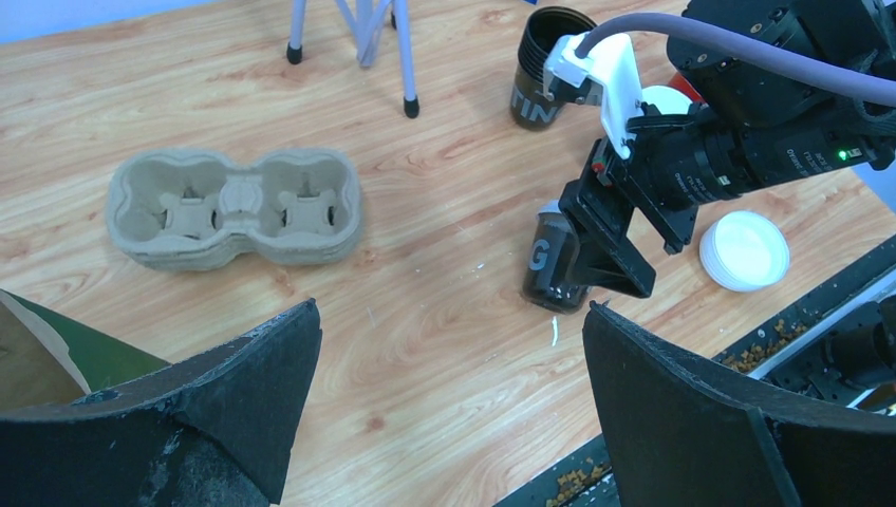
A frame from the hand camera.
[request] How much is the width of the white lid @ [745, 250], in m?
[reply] 0.098
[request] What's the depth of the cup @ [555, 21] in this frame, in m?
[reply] 0.523
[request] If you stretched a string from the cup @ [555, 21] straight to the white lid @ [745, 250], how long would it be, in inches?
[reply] 13.7
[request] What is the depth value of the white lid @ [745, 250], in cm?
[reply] 53.3
